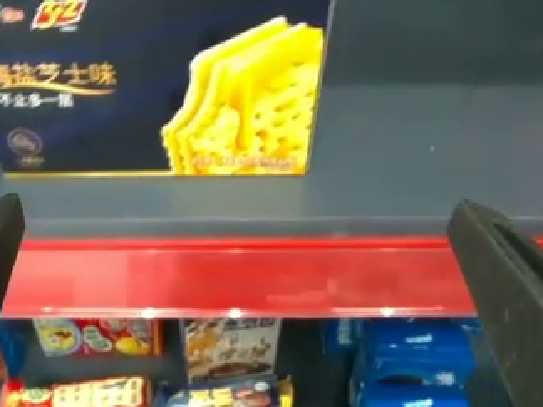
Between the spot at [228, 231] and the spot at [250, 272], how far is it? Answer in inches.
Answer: 0.9
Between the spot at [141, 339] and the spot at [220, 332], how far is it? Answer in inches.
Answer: 4.4
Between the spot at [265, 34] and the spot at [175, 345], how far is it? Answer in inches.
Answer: 19.6
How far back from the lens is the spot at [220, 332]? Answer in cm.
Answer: 57.8
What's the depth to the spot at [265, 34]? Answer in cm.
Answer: 23.5
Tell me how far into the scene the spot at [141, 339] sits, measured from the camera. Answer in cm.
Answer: 62.5
